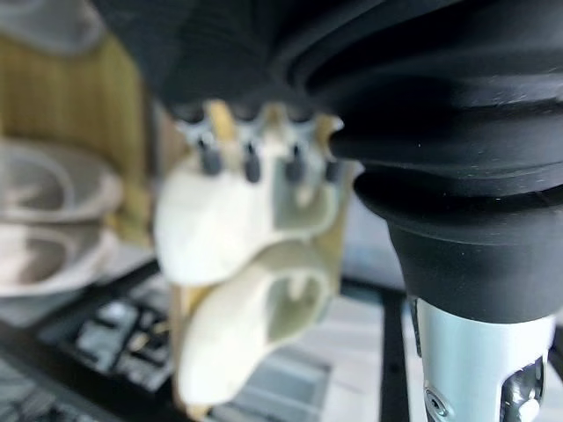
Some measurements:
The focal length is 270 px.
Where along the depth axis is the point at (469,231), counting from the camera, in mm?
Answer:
65 millimeters.
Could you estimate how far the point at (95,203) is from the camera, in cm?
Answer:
36.9 centimeters.
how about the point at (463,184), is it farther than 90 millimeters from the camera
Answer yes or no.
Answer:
No.
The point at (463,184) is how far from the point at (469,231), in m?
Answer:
0.011 meters.
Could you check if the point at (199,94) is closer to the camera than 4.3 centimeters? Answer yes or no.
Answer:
No.
